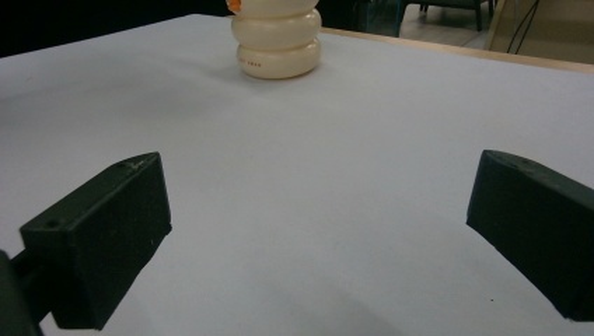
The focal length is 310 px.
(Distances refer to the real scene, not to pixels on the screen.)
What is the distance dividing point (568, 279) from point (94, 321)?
3.82 inches

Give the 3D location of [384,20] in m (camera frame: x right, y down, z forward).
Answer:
(0.582, -0.975, 2.004)

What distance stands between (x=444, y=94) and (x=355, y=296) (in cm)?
23.4

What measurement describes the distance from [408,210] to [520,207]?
10.7 cm

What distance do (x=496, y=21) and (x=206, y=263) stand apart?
157.6 centimetres

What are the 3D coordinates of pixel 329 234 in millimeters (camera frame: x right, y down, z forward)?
(18, 37, 169)

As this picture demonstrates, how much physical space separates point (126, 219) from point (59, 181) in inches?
8.11

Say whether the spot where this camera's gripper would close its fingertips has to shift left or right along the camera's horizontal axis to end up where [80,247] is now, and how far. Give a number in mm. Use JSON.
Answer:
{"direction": "left", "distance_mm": 49}

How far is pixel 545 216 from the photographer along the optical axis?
6.7 centimetres

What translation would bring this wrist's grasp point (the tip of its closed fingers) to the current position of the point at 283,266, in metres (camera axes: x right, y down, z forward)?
(-0.015, 0.044, 0.042)

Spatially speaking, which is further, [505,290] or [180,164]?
[180,164]

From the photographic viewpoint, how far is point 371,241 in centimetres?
16.3

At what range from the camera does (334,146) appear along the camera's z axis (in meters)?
0.237

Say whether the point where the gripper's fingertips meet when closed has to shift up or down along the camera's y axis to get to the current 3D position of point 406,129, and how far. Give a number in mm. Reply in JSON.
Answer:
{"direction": "up", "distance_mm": 38}

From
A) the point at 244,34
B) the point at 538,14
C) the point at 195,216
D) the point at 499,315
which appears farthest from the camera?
the point at 538,14

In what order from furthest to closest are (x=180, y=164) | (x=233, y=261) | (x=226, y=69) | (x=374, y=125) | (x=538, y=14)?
(x=538, y=14)
(x=226, y=69)
(x=374, y=125)
(x=180, y=164)
(x=233, y=261)

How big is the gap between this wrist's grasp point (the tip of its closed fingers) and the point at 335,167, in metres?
0.106

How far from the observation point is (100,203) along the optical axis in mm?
62

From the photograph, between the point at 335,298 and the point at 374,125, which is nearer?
the point at 335,298

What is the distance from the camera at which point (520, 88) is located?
0.964 ft

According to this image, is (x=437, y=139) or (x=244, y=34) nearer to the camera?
(x=437, y=139)

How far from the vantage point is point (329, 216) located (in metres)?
0.180

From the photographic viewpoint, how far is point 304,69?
1.140 ft

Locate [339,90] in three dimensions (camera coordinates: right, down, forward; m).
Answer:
(0.045, -0.081, 0.319)

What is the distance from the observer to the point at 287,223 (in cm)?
17.7

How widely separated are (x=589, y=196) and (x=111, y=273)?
10.1 centimetres

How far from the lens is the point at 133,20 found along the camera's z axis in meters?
0.703
